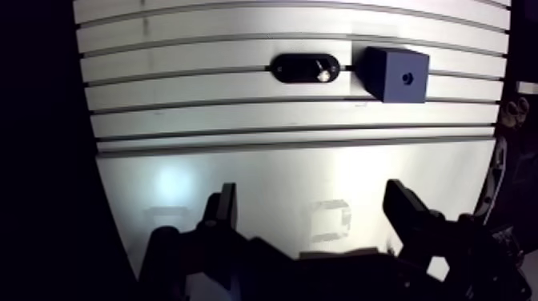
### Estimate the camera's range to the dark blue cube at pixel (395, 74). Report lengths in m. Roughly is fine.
0.39 m

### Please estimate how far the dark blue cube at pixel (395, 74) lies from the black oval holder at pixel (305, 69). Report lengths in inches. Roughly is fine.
5 in

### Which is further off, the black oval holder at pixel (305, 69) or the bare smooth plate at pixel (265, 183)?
The bare smooth plate

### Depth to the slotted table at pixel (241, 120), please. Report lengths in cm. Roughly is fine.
49 cm

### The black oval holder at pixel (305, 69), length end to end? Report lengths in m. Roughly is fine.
0.11 m

